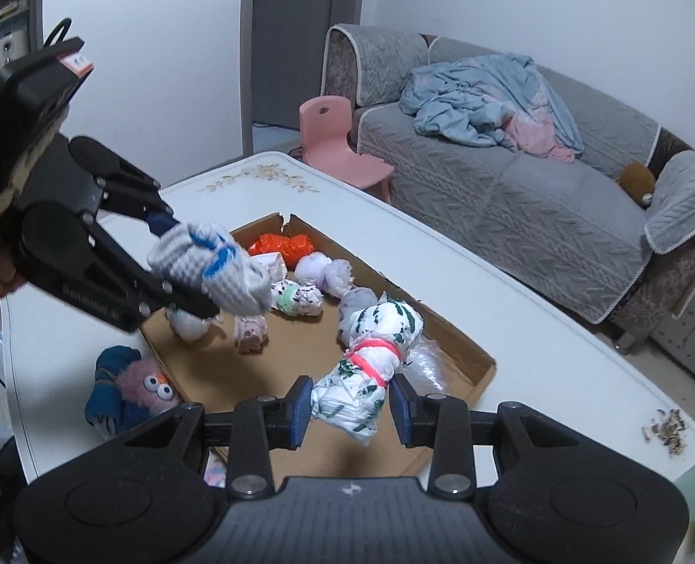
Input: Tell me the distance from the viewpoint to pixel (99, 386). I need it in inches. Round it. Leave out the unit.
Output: 8
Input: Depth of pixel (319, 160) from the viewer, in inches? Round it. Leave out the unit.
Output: 42
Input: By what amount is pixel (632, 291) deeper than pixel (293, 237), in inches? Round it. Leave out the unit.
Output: 13
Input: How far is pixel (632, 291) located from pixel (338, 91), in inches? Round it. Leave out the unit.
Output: 45
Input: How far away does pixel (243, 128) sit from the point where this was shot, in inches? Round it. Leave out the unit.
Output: 49
